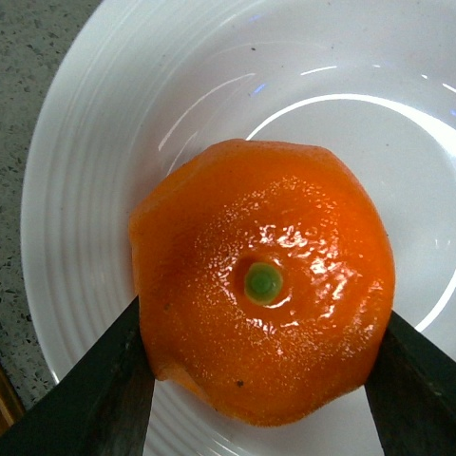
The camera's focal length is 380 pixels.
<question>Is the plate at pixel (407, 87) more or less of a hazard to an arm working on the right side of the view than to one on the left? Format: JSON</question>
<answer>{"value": "more"}</answer>
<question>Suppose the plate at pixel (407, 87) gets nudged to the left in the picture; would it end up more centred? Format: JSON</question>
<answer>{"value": "yes"}</answer>
